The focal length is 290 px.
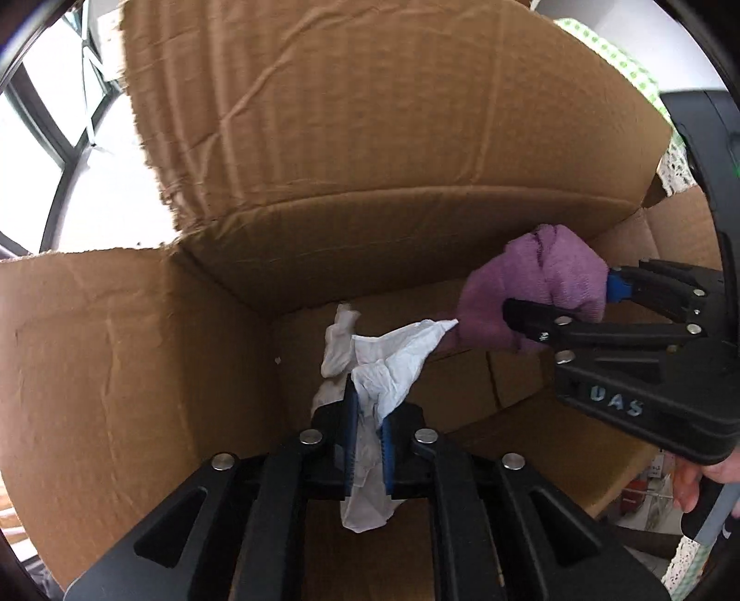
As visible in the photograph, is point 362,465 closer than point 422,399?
Yes

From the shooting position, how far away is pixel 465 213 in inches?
4.33

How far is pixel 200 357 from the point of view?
10.2 cm

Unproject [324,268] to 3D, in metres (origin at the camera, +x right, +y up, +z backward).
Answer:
(-0.020, 0.020, -0.133)

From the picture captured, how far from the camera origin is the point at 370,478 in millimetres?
103

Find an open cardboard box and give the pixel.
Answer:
(116, 370)

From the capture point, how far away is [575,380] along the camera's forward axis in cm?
7.1

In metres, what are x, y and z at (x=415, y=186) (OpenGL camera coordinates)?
(0.016, 0.042, -0.089)

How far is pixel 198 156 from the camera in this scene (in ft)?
0.194

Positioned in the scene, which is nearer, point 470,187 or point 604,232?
point 470,187

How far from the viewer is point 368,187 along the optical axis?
0.281ft

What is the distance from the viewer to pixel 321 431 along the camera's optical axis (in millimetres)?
77

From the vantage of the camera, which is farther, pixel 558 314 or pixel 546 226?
pixel 546 226

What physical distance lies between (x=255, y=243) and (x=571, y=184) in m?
0.144

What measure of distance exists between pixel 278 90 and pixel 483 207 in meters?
0.090

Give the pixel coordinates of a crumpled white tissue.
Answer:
(393, 356)

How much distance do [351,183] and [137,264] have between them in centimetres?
7.8

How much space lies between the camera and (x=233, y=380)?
133mm

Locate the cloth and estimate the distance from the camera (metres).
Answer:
[532,287], 0.119 metres
